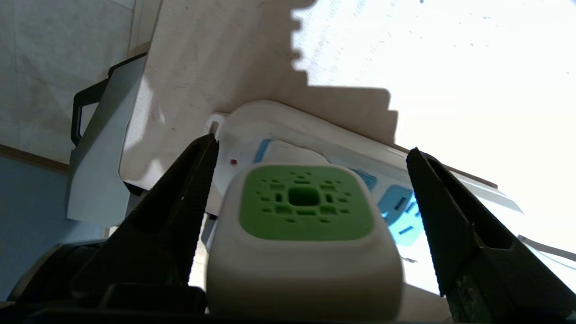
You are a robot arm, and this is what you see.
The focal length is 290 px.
Q1. What is the depth value of point (222, 48) in centimetres? Tell me briefly.
A1. Its depth is about 12.8 cm.

Q2. Please compare point (398, 120) and point (17, 43) and say which is nearer to the camera. Tell me briefly.
A2. Going with point (398, 120).

Q3. From this vantage point, how far off is point (42, 197) in centimetres? Tell me briefly.
A3. 96.3 cm or so.

Q4. Could you estimate how far point (402, 50) is from the camera in centimetres? Tell me briefly.
A4. Maybe 12.4 cm.

Q5. Find the distance between point (406, 182) and the camera. [centimetres] Tell me briefly.
A5. It's 14.5 cm away.

Q6. Measure the straight-line distance from point (402, 50) to point (406, 182). [centimetres] Tell me briefly.
A6. approx 6.2 cm

Q7. Calculate the distance from point (149, 131) to point (17, 43). [centimetres] Tell me briefly.
A7. I get 105.1 cm.

Q8. Could you estimate how far point (149, 131) is from the camera in centimetres? Tell me briefly.
A8. Roughly 15.4 cm from the viewpoint.

